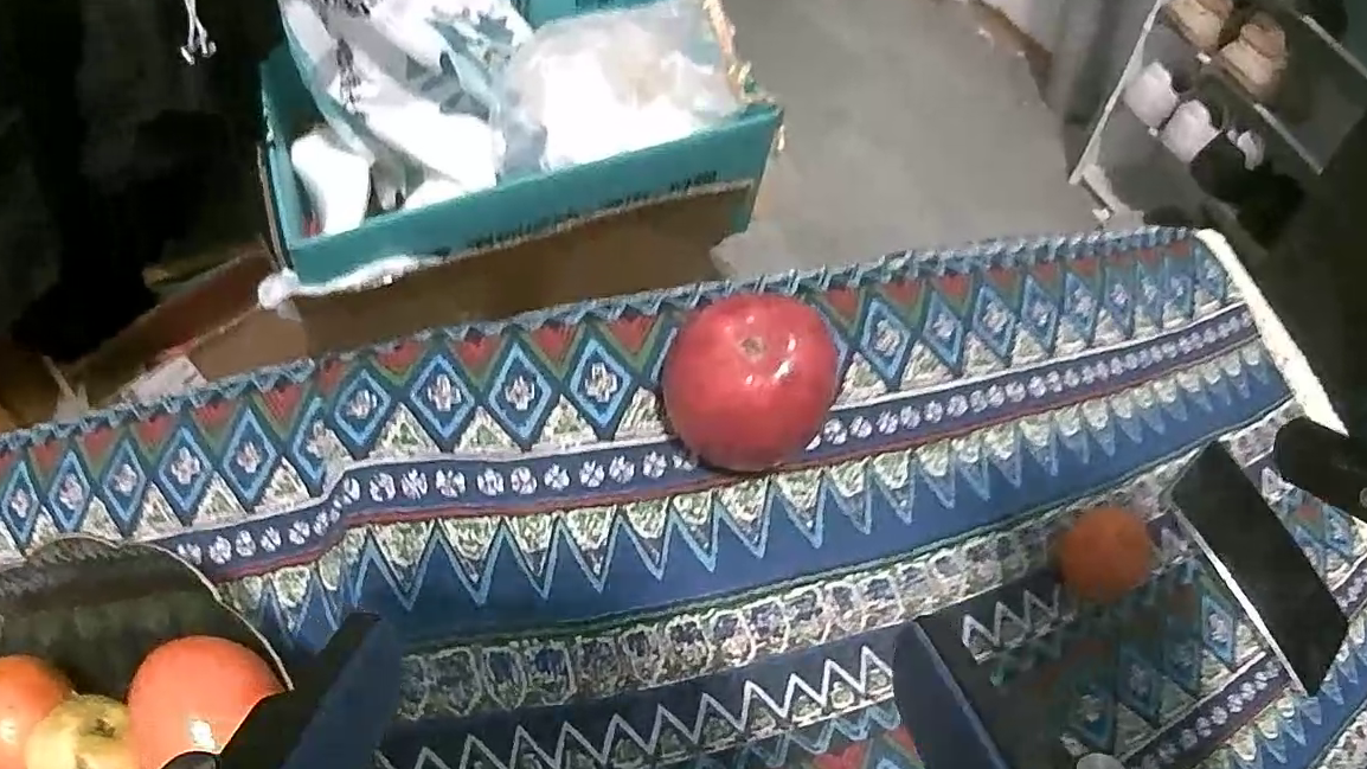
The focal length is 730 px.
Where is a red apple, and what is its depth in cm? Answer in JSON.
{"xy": [750, 379], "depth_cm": 27.4}
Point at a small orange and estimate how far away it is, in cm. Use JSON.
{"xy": [1103, 556], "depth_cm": 27.5}
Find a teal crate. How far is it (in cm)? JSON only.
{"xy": [519, 193], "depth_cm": 43.5}
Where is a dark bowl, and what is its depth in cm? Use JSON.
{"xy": [55, 595], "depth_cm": 24.4}
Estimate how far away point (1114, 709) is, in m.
0.27
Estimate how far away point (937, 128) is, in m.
1.12
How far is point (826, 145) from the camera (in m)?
1.06
